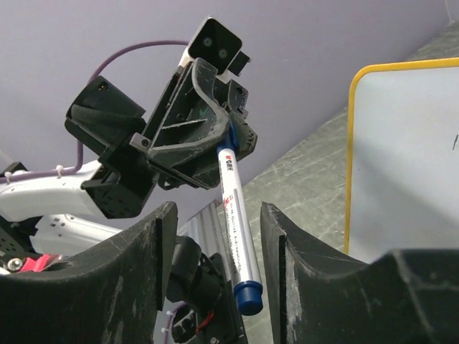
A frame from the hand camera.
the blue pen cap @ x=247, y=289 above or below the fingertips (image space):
below
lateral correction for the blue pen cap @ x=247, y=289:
right by 1.1 centimeters
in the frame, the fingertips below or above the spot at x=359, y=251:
above
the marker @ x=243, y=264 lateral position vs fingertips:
right by 1.0 centimeters
